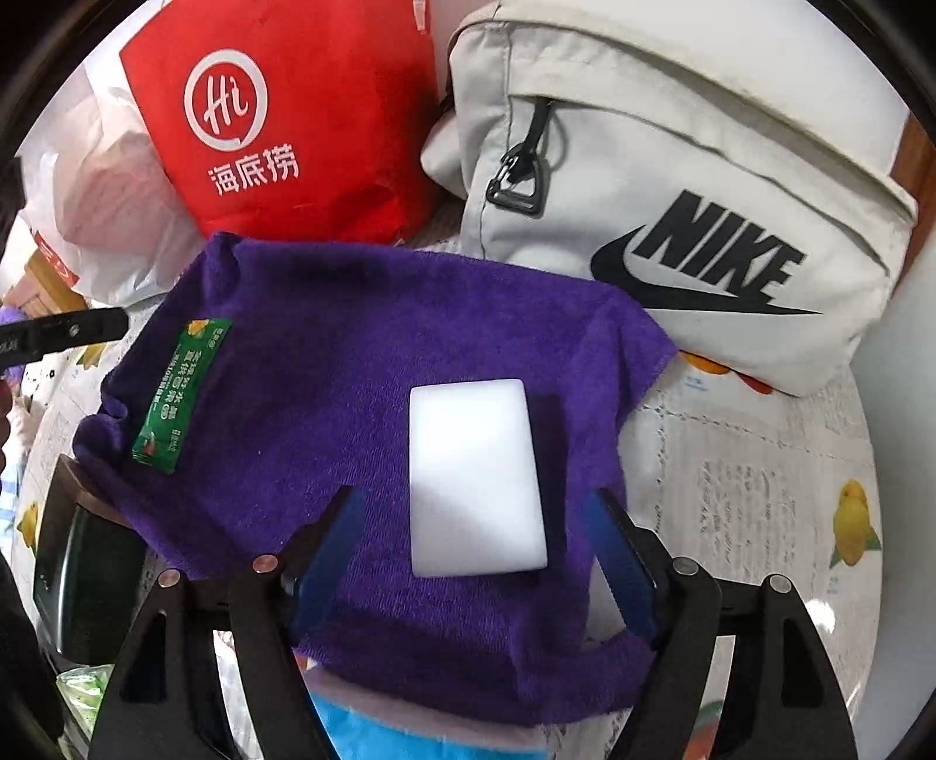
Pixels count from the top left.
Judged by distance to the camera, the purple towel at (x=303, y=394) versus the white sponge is farther.
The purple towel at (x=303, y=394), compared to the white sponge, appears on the left side in the image.
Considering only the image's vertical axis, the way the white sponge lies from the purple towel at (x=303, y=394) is down.
